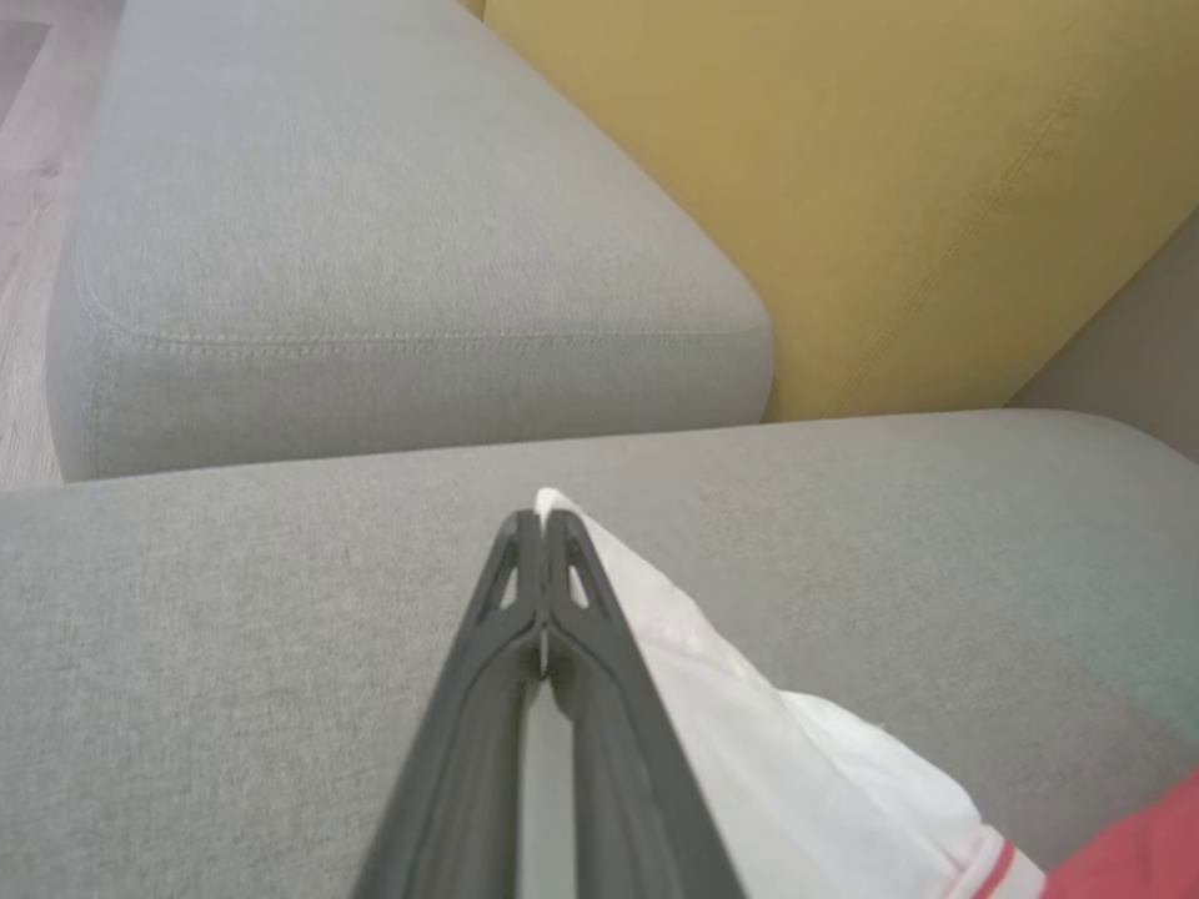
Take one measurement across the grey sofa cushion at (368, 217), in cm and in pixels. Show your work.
Physical span: about 50.5 cm
Edges: (68, 242), (662, 193)
Span in pixels = sqrt((662 - 68)^2 + (242 - 193)^2) = 596 px
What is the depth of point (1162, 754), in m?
0.24
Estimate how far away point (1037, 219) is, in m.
0.45
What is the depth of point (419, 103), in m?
0.60
